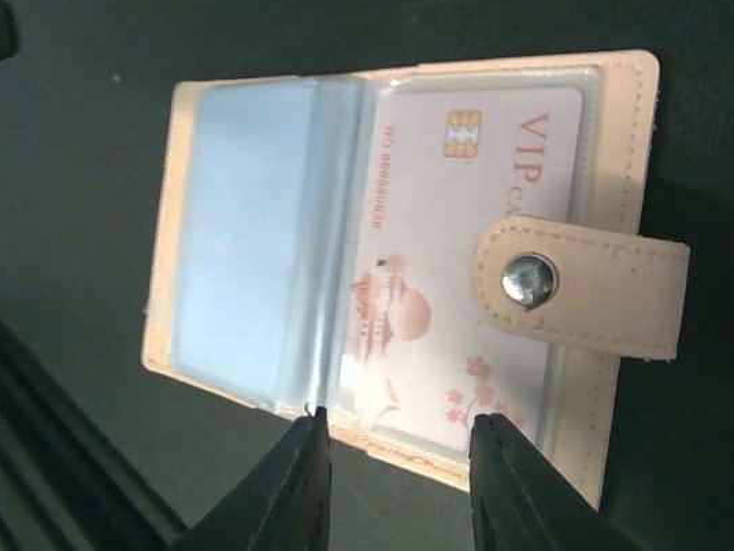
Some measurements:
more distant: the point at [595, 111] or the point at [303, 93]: the point at [303, 93]
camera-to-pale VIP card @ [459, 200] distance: 13.0 cm
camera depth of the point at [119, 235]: 22.2 cm
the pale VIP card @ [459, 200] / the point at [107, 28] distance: 19.5 cm
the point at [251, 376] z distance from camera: 16.7 cm
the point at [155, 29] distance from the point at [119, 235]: 8.5 cm
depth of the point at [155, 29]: 21.4 cm
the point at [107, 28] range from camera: 23.5 cm
